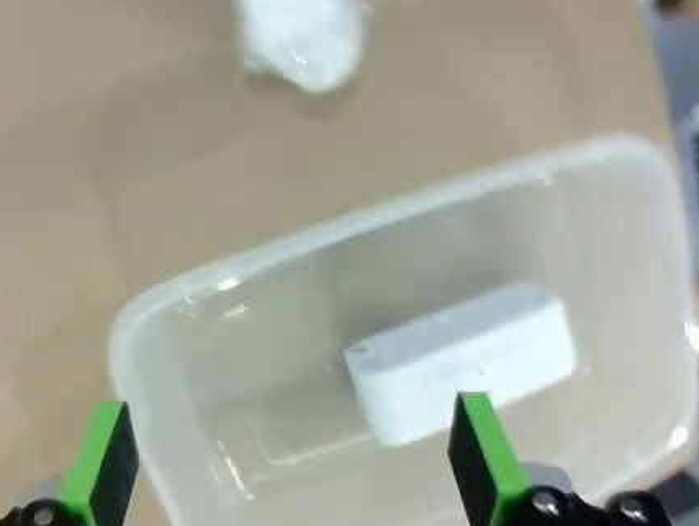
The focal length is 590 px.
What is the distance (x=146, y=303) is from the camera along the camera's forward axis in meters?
0.270

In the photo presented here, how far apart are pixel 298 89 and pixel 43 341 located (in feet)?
0.777

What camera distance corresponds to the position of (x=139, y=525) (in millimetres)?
396

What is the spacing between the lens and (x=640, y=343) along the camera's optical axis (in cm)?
38.5

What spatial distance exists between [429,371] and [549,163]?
13.1 cm

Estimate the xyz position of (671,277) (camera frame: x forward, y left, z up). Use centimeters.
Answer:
(33.2, -19.9, -1.0)

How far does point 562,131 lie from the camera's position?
0.404m

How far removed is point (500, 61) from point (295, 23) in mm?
169

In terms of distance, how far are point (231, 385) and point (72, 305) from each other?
4.66 inches

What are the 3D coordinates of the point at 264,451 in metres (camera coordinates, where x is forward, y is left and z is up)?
(0.401, 0.057, -0.132)

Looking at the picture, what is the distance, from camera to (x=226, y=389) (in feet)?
1.277

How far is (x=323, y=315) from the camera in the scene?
0.396 m

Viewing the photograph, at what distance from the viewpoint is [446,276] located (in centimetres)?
40.7

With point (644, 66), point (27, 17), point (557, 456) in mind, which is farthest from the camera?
point (644, 66)

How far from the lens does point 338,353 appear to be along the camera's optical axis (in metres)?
0.401

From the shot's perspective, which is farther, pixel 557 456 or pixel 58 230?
pixel 557 456

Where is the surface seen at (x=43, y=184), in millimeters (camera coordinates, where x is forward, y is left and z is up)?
(343, 193, 49)

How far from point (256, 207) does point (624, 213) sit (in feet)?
0.773

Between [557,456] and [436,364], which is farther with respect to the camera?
[557,456]

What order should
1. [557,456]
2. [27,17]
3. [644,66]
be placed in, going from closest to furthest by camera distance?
[27,17] < [557,456] < [644,66]

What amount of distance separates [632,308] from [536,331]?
0.311ft

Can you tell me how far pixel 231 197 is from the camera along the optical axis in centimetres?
36.8
